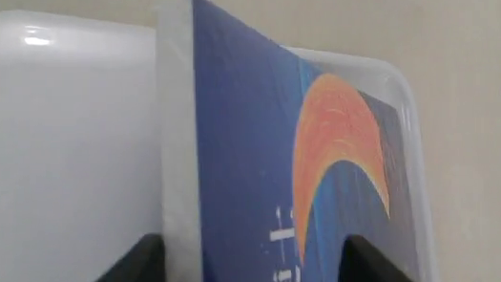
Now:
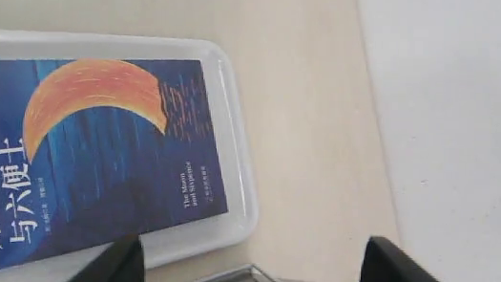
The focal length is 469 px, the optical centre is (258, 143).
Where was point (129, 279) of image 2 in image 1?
on the gripper
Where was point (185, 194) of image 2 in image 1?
out of view
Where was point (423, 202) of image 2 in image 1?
out of view
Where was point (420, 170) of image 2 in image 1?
out of view
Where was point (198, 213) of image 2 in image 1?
out of view
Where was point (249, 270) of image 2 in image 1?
out of view
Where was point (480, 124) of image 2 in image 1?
out of view
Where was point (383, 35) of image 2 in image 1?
out of view
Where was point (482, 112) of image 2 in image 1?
out of view
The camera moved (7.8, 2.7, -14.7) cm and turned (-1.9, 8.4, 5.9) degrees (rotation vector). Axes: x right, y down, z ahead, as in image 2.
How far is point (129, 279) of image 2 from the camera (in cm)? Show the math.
In image 1: it moves with the camera, so can't triangulate
Depth by eye: about 10.0 cm
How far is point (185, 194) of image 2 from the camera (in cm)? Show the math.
In image 1: out of view, so can't triangulate
Depth by eye: about 40.4 cm
